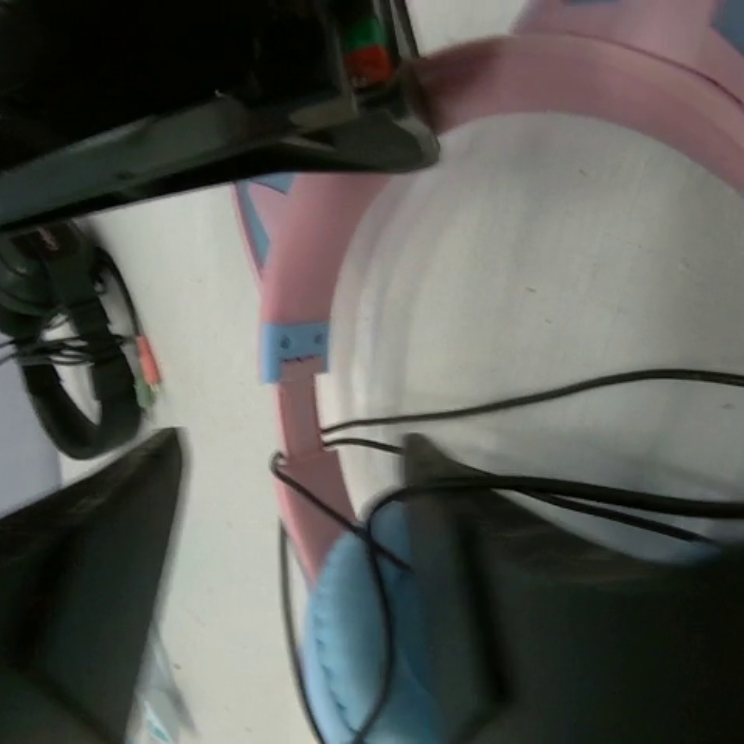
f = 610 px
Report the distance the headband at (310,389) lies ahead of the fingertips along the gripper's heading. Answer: About 56 mm
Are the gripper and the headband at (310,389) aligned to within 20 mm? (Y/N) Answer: N
